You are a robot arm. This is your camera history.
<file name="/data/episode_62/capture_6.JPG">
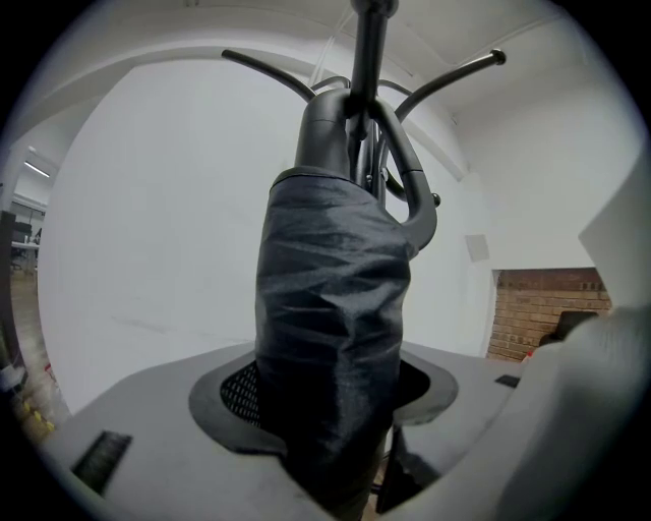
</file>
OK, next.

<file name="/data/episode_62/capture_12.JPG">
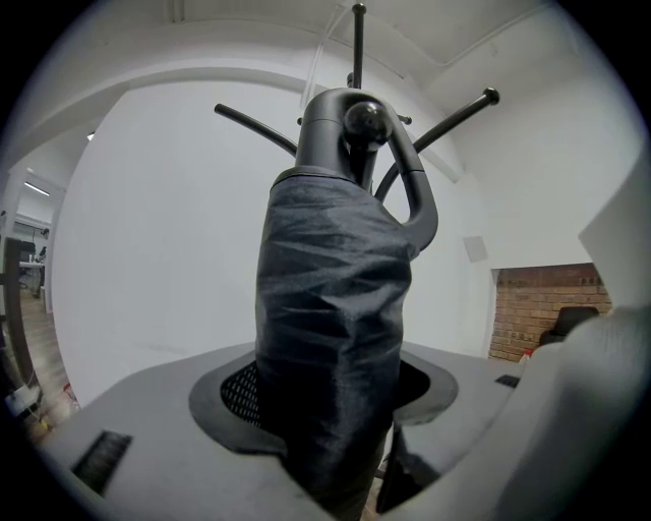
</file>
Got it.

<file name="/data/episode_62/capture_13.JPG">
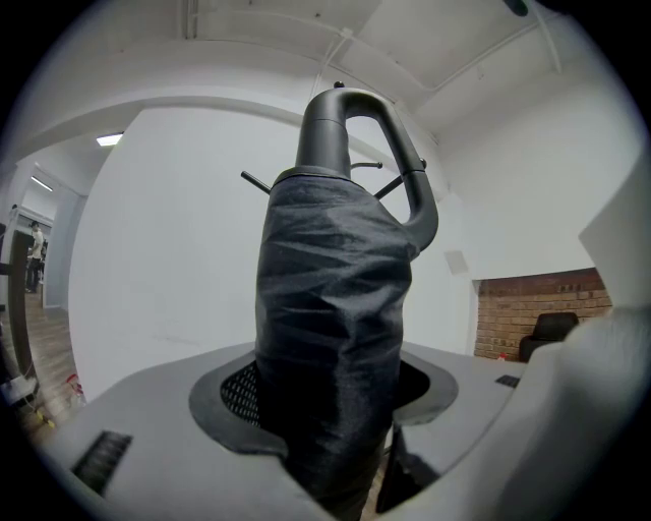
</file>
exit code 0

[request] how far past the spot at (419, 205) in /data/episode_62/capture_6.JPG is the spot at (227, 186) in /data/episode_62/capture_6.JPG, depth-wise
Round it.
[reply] The spot at (227, 186) in /data/episode_62/capture_6.JPG is more remote from the camera than the spot at (419, 205) in /data/episode_62/capture_6.JPG by 28 centimetres.
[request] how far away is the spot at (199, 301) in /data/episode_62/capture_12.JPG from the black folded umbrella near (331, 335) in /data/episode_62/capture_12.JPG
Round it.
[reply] The vector from the black folded umbrella near (331, 335) in /data/episode_62/capture_12.JPG to the spot at (199, 301) in /data/episode_62/capture_12.JPG has a length of 49 centimetres.
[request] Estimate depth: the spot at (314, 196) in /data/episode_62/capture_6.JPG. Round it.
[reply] The range from the camera to the spot at (314, 196) in /data/episode_62/capture_6.JPG is 7 centimetres.
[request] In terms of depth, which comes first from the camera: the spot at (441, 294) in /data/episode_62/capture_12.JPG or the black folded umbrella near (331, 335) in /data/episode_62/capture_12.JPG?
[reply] In the comparison between the spot at (441, 294) in /data/episode_62/capture_12.JPG and the black folded umbrella near (331, 335) in /data/episode_62/capture_12.JPG, the closer to the camera is the black folded umbrella near (331, 335) in /data/episode_62/capture_12.JPG.
